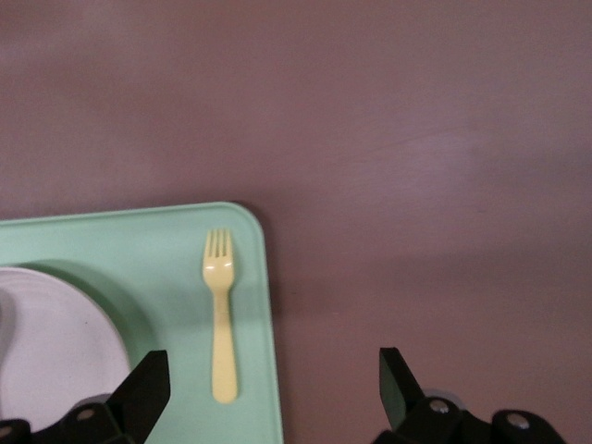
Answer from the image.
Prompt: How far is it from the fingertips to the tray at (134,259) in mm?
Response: 200 millimetres.

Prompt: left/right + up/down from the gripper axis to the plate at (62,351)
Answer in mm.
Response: Left by 201 millimetres and down by 73 millimetres.

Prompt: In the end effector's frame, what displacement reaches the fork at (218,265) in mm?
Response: Left by 56 millimetres, up by 7 millimetres and forward by 144 millimetres.

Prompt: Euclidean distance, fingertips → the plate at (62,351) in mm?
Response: 262 millimetres.

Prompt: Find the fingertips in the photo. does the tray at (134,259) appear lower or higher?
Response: Higher.

